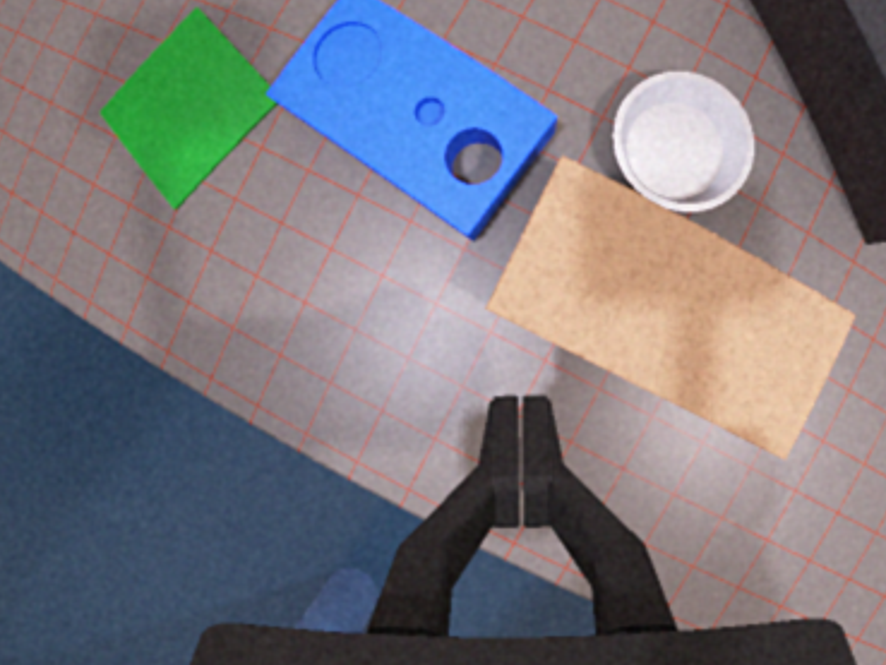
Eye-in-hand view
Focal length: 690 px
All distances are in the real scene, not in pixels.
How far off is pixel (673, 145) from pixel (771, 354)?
10.8 centimeters
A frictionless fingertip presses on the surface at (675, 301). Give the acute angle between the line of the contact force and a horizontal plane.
90 degrees
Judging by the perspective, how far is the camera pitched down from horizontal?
82 degrees
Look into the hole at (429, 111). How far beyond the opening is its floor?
0.9 centimeters
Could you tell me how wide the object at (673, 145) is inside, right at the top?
5.7 centimeters
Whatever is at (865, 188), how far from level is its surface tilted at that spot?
90 degrees
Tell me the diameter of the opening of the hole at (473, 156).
2.5 centimeters
